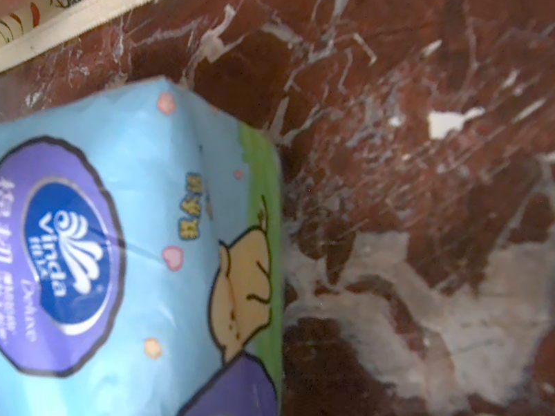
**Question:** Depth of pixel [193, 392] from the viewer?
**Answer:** 8.1 centimeters

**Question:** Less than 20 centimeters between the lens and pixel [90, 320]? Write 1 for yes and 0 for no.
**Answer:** 1

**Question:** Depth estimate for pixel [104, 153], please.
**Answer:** 8.4 centimeters

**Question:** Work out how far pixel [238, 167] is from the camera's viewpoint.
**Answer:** 9.8 centimeters

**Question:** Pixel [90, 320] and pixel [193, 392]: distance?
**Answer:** 2.3 centimeters

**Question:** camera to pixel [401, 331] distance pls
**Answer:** 10.1 centimeters

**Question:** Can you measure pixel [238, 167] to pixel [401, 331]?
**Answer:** 4.6 centimeters

